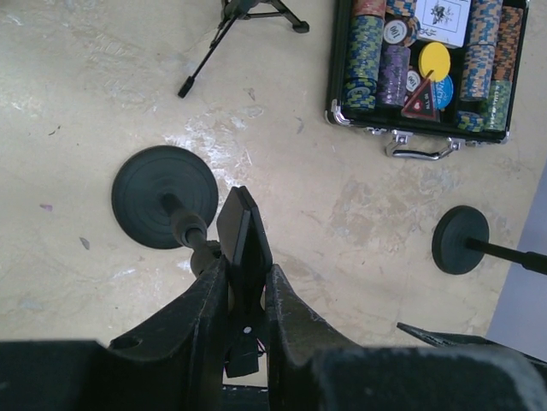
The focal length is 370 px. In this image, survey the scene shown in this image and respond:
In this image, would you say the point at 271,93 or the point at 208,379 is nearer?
the point at 208,379

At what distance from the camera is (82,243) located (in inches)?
14.41

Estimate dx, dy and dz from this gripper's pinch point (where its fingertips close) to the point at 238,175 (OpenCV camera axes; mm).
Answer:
(-30, -59, 274)

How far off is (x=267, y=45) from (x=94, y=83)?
188 mm

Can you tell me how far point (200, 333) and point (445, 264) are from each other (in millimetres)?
560

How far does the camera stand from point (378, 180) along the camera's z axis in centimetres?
50.4

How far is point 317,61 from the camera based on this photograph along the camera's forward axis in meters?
0.440

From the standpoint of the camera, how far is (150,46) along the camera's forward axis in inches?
14.32

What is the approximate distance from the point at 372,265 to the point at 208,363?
0.459 m

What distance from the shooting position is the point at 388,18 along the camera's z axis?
1.430 feet

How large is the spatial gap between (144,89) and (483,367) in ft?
1.276

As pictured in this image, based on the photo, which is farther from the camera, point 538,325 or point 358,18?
point 538,325

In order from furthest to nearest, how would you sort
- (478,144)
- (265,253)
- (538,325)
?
(538,325) > (478,144) > (265,253)

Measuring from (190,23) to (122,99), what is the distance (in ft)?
0.345

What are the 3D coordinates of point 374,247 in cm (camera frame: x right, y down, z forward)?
(14.3, 5.8, 52.0)

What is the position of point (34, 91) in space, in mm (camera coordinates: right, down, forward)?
(-219, -105, 330)

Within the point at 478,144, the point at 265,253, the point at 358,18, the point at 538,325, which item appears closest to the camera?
the point at 265,253

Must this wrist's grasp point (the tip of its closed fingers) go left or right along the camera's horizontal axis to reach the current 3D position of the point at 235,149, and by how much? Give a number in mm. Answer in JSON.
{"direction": "left", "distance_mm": 32}

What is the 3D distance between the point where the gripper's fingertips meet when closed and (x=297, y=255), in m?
0.328

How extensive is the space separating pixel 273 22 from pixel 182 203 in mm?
224

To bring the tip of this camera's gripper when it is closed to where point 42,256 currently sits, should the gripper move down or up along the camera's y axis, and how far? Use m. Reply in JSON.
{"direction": "down", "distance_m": 0.024}

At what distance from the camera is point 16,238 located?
342mm

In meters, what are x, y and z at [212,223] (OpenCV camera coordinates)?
(-0.069, 0.021, 0.416)

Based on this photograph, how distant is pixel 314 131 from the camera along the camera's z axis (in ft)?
1.486

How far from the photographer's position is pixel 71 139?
348 mm

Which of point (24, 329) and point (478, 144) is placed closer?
point (24, 329)

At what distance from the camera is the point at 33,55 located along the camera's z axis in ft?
1.068
